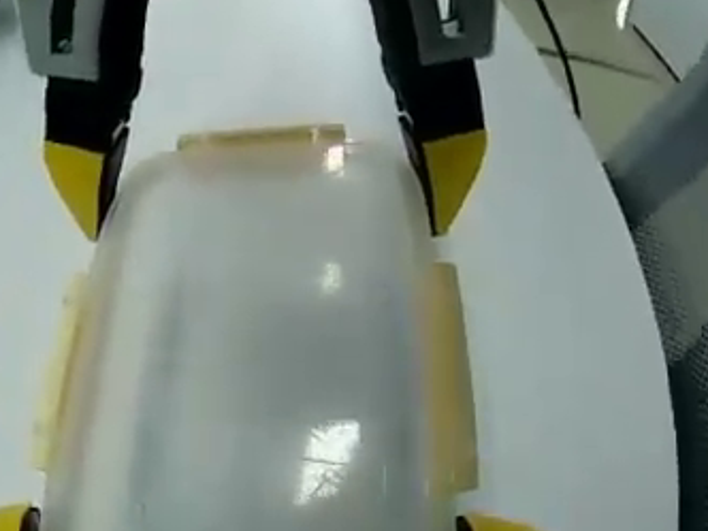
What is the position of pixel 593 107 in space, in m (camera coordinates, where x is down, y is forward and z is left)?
(-0.704, 1.726, -1.101)

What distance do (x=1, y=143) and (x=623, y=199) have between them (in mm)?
463

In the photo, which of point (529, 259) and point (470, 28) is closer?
point (470, 28)

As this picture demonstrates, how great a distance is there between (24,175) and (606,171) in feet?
1.308

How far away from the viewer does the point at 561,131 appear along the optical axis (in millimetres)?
279

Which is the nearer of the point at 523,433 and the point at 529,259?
the point at 523,433

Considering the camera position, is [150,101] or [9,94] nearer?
[150,101]

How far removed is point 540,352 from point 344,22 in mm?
300

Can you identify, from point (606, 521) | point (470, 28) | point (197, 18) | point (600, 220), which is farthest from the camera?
point (197, 18)

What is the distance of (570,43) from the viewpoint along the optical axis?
2018mm

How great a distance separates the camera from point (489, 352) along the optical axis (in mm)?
192

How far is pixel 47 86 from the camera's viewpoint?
0.093m

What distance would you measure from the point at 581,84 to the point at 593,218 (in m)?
2.019

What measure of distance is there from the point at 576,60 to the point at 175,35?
2.225 m

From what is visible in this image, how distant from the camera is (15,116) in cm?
29.5

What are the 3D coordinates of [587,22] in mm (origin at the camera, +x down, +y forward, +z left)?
(-1482, 2217, -1518)

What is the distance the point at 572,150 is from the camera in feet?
0.882

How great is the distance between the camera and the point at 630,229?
254 mm

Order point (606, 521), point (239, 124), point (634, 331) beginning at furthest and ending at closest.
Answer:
point (239, 124)
point (634, 331)
point (606, 521)

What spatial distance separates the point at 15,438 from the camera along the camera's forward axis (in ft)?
0.519

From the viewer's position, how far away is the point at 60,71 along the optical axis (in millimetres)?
91

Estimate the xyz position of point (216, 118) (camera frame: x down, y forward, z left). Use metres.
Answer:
(-0.097, 0.273, 0.085)
